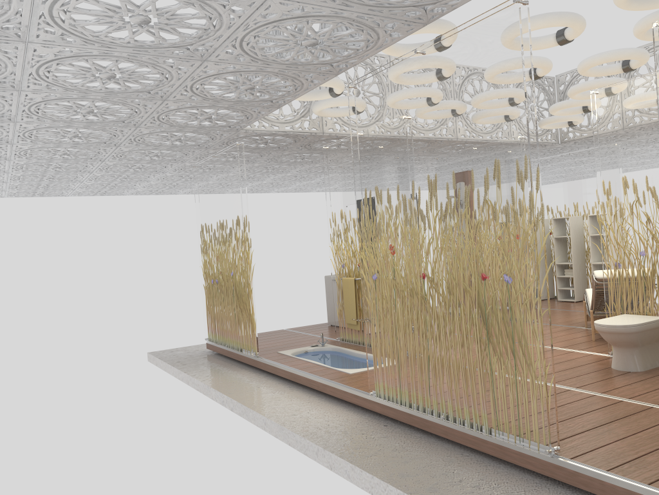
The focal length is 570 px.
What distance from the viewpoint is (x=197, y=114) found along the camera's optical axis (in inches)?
243

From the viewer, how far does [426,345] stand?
4.08 m

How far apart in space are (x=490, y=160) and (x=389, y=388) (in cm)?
201

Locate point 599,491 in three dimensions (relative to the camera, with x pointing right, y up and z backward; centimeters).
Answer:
(141, -127, -298)

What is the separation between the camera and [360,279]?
6983 mm

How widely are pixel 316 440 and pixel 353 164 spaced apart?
7.24 ft

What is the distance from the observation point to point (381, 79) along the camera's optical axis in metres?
4.34

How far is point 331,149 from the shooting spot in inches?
292

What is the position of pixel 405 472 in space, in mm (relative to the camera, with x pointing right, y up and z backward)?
(478, -1406, -3577)

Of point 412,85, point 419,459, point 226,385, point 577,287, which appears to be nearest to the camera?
point 419,459

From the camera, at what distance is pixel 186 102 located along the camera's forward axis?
5.63 meters

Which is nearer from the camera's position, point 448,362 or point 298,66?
point 448,362

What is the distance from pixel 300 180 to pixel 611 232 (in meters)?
8.36

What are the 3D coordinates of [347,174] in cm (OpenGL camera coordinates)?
(23, 91, -713)

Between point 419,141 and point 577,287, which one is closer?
point 419,141

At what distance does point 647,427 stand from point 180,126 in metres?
5.46

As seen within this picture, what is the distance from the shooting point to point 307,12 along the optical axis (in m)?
3.69

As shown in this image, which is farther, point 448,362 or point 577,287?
point 577,287

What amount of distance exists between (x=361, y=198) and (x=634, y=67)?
153 inches

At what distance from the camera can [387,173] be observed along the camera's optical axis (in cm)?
436

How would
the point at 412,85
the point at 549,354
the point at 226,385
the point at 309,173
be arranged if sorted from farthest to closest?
the point at 309,173 > the point at 226,385 > the point at 412,85 > the point at 549,354

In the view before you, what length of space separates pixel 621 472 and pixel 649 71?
7863 mm

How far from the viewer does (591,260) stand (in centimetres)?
946
